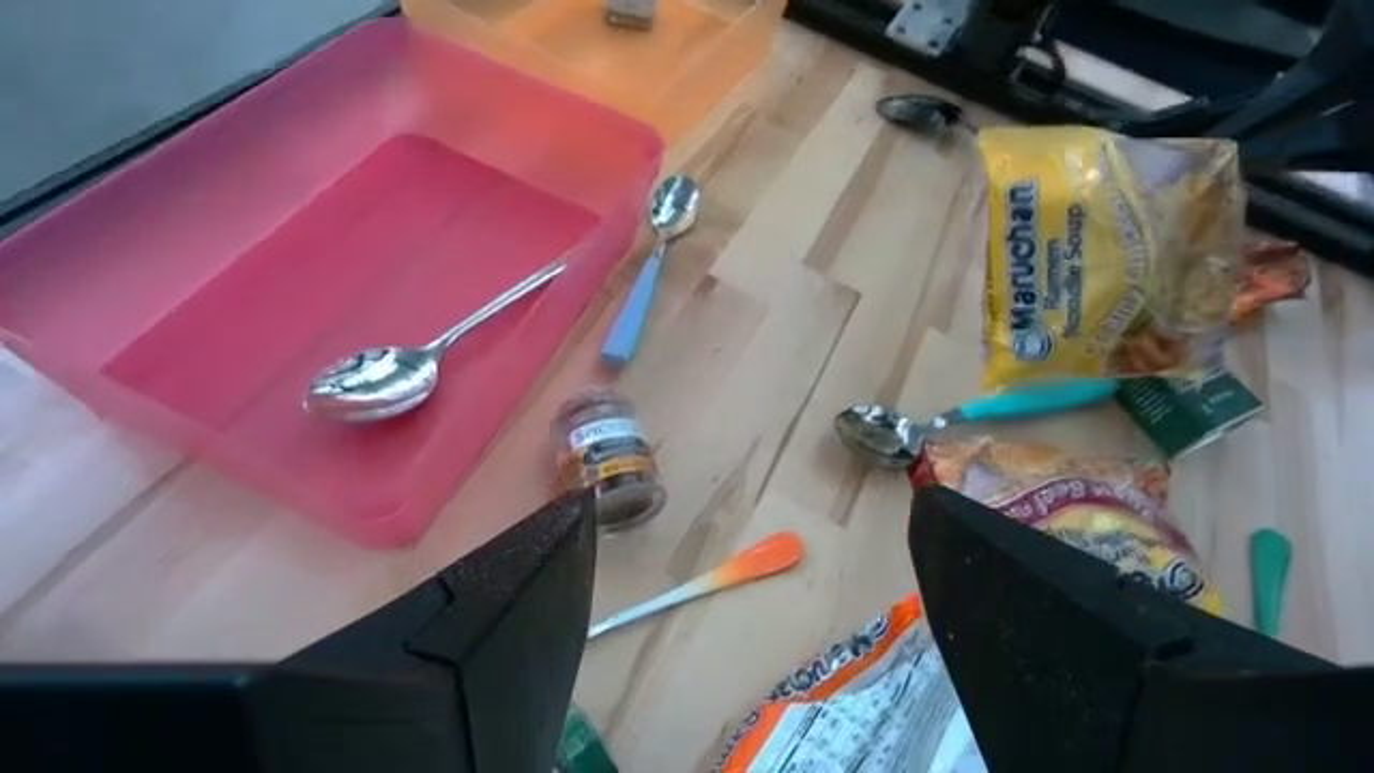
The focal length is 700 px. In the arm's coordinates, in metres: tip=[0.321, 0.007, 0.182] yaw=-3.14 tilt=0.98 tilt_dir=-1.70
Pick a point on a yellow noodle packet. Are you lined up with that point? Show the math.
Yellow noodle packet: pixel (1113, 207)
Where the gripper would land if lowered straight down: (622, 734)
Error right in the picture: about 0.201 m
Error up in the picture: about 0.208 m
Picture right, in the arm's axes = (cos(yaw), sin(yaw)) = (cos(-3.14), sin(-3.14)) = (-1.000, -0.002)
Picture up, in the arm's axes = (-sin(yaw), cos(yaw)) = (0.002, -1.000)
Move = error right * picture right + error up * picture up = 0.201 * (-1.000, -0.002) + 0.208 * (0.002, -1.000) = (-0.201, -0.208) m
New position = tip + move = (0.321, 0.007) + (-0.201, -0.208) = (0.120, -0.201) m
Length of the move = sqrt((-0.201)^2 + (-0.208)^2) = 0.289 m
Lined up (within 0.02 m)? 0.289 >= 0.02, so no
